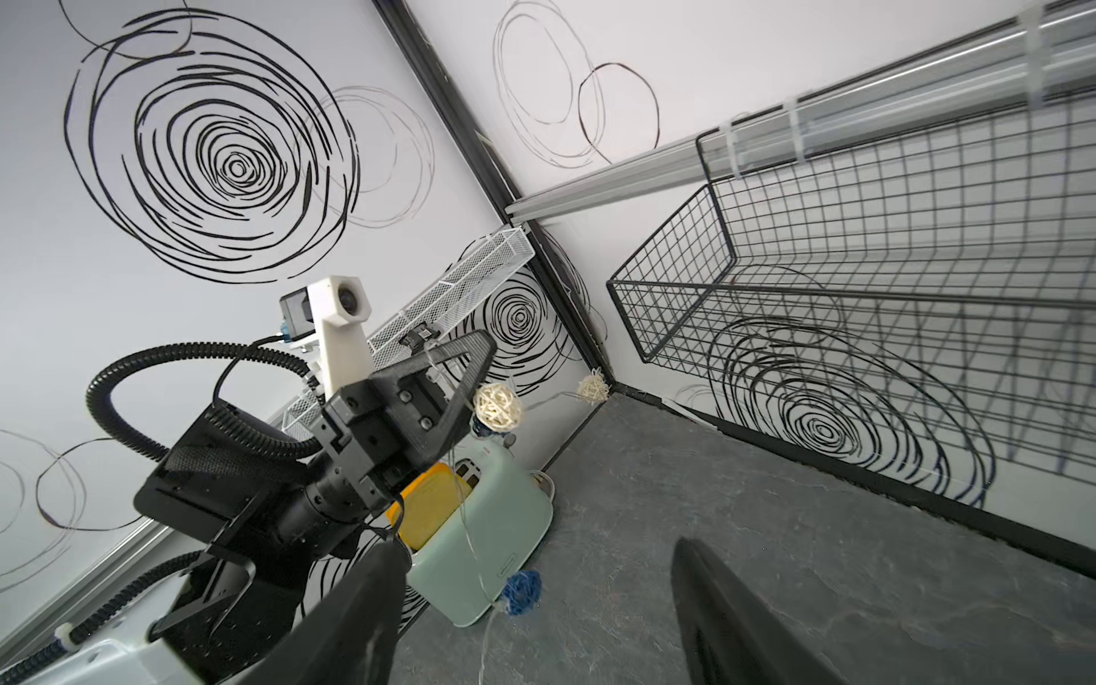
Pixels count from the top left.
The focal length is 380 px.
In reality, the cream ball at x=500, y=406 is 1.0in wide.
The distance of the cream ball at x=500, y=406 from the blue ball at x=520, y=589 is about 18.0in.
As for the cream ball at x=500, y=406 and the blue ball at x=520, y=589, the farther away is the blue ball.
